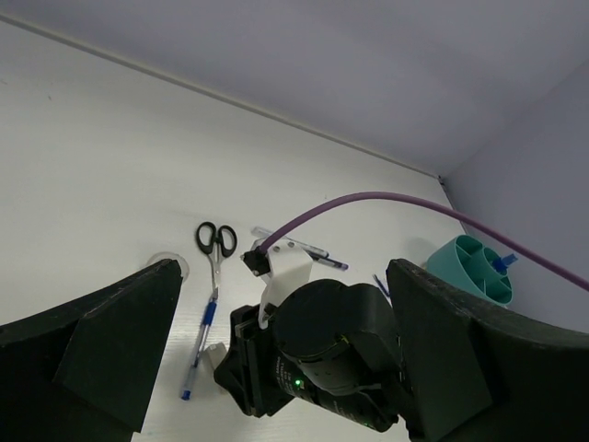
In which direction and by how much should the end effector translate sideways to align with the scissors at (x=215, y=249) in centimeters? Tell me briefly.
10 cm left.
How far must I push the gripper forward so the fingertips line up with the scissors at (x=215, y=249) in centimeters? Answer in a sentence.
I'd say 21 cm.
